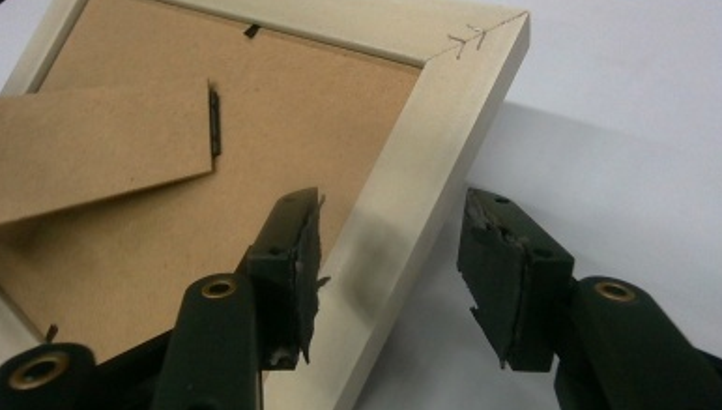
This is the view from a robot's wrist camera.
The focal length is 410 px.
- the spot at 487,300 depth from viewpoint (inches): 3.3
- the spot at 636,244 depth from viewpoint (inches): 6.0
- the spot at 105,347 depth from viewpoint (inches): 5.8
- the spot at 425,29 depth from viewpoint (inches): 4.4
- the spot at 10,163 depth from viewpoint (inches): 5.8
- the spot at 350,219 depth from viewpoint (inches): 4.2
